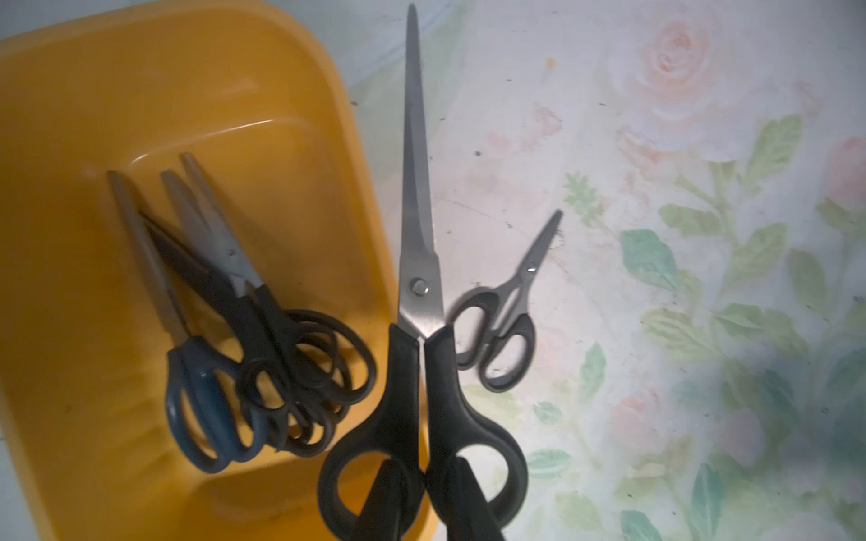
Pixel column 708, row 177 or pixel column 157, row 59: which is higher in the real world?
pixel column 157, row 59

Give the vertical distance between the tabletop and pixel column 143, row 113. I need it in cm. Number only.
2.5

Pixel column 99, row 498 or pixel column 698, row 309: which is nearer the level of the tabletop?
pixel column 698, row 309

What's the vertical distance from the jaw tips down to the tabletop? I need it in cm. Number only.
10.0

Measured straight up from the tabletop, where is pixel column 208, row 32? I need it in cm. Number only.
5.7

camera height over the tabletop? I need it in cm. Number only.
19.3

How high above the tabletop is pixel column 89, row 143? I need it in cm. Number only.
2.0

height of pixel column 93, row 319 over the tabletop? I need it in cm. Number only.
1.7

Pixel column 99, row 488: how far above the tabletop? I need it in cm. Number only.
3.0

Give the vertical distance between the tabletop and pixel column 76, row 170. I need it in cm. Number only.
1.6

